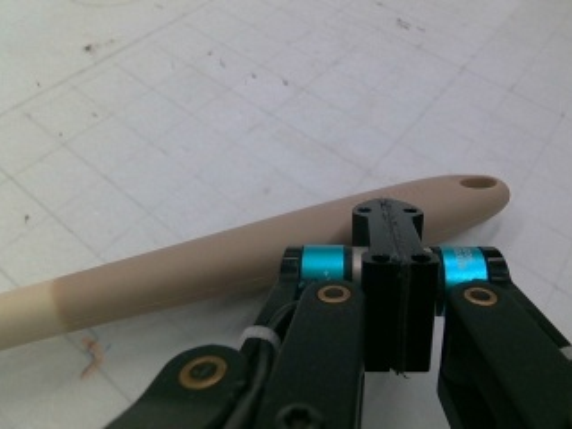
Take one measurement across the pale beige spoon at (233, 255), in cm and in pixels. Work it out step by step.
Actual span ~ 1.6 cm
Edges: (227, 231), (243, 291)
Span in pixels = sqrt((243 - 227)**2 + (291 - 231)**2) = 62 px
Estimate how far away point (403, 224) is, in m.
0.087
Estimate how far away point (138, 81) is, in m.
0.160
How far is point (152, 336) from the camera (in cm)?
10.5
